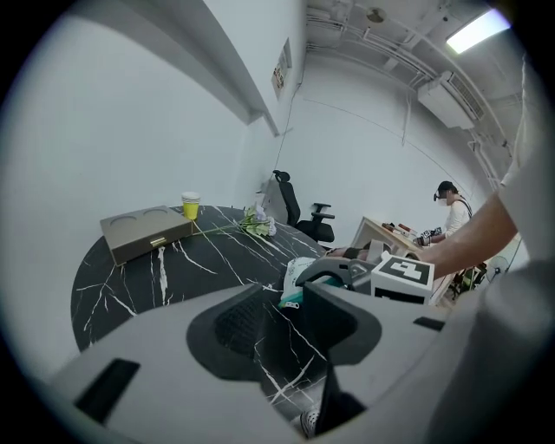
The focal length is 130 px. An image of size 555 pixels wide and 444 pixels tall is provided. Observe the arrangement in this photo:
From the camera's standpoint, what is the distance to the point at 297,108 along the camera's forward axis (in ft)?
4.869

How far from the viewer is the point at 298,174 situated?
5.757 feet

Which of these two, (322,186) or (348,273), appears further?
(322,186)

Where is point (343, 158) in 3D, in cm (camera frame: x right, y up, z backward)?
(86.7, 84.5, -160.4)

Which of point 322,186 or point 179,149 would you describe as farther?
point 322,186

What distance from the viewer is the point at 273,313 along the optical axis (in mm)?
224

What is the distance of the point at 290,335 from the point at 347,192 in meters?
1.904

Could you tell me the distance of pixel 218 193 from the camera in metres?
0.951

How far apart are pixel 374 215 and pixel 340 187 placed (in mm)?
719

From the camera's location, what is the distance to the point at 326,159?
1645mm

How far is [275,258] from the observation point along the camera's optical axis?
0.395 metres

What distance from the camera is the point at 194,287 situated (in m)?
0.221

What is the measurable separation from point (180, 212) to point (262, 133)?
1.042m

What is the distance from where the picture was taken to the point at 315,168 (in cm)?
170.1

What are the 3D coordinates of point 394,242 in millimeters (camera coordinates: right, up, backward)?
(1152, -231, -1078)

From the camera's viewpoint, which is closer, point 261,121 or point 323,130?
point 261,121

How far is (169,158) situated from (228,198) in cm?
70.1

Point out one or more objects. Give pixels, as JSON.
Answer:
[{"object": "pouch", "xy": [299, 272]}]
